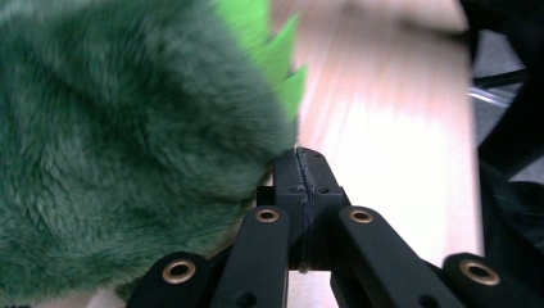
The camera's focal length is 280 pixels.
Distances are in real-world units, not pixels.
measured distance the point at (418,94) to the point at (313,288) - 14.7 centimeters.
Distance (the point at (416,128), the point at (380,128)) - 2.5 centimeters.
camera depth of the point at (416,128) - 17.5 centimeters.
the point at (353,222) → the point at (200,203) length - 5.5 centimeters.
